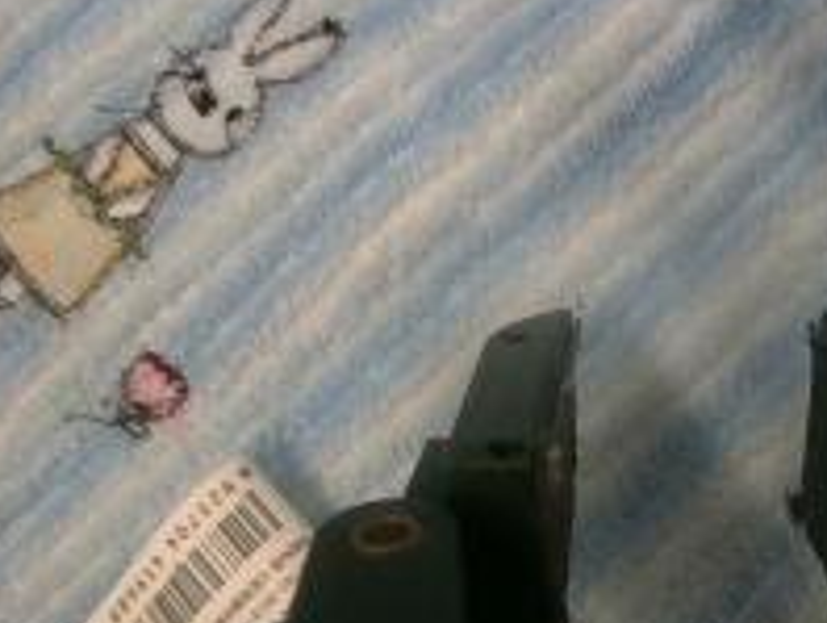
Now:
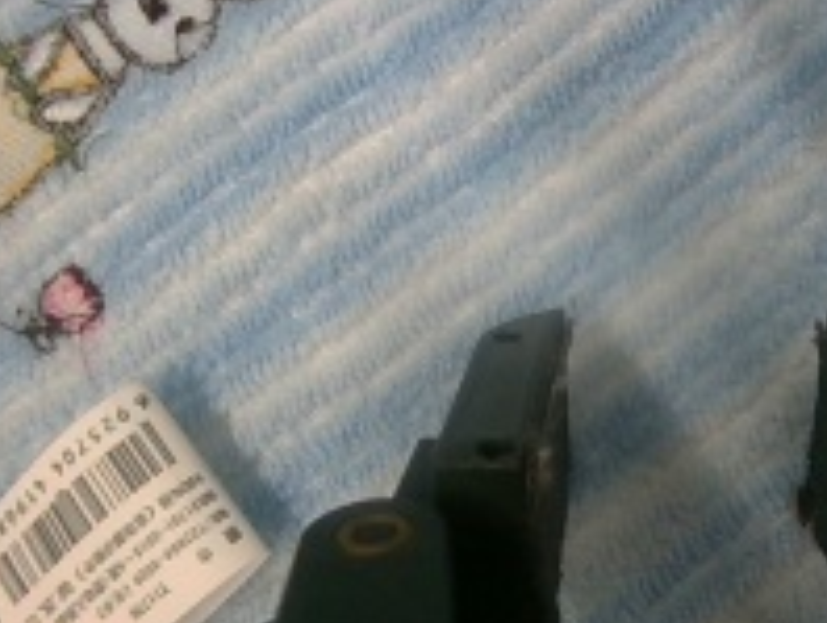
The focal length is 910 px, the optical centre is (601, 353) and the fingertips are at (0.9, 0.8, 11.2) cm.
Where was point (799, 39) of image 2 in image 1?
[820, 74]
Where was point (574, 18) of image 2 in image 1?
[608, 64]
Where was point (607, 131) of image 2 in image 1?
[648, 170]
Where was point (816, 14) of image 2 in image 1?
out of view
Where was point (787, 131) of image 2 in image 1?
[816, 156]
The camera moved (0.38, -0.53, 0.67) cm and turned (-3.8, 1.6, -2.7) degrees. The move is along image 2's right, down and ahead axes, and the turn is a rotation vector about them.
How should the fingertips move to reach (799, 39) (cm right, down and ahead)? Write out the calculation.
Same point in image 1: (820, 74)
Lens distortion: small
Without the rotation = (820, 74) rotated by (3.8, -1.6, 2.7) degrees = (812, 19)
Disparity in y = 19 − 39 = -20 px
Pixels from centre = 19 − 353 = -334 px
Depth = (focal length × move down − pixels from centre × move ahead) ÷ disparity = (910 × (-0.53) − (-334) × 0.67) ÷ (-20) = (-482.3 − (-223.78)) ÷ (-20) = -258.52 ÷ (-20) = 12.9 cm
Right of the camera = (x − centre x) × depth ÷ focal length = (799 − 601) × 12.9 ÷ 910 = 2.8 cm
Down from the camera = (y − centre y) × depth ÷ focal length = (39 − 353) × 12.9 ÷ 910 = -4.5 cm
Offset = (right, down, depth) − fingertips = (2.8, -4.5, 12.9) − (0.9, 0.8, 11.2) = (1.9, -5.3, 1.7) cm
Is that point where the fingertips would close? no
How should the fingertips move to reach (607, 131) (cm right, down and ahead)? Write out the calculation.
Same point in image 1: (648, 170)
Lens distortion: small
Without the rotation = (648, 170) rotated by (3.8, -1.6, 2.7) degrees = (633, 108)
Disparity in x = 633 − 607 = 26 px
Pixels from centre = 633 − 601 = 32 px
Depth = (focal length × move right − pixels from centre × move ahead) ÷ disparity = (910 × 0.38 − 32 × 0.67) ÷ 26 = (345.8 − 21.44) ÷ 26 = 324.36 ÷ 26 = 12.5 cm
Right of the camera = (x − centre x) × depth ÷ focal length = (607 − 601) × 12.5 ÷ 910 = 0.1 cm
Down from the camera = (y − centre y) × depth ÷ focal length = (131 − 353) × 12.5 ÷ 910 = -3.0 cm
Offset = (right, down, depth) − fingertips = (0.1, -3.0, 12.5) − (0.9, 0.8, 11.2) = (-0.8, -3.8, 1.3) cm
Is that point where the fingertips would close? no
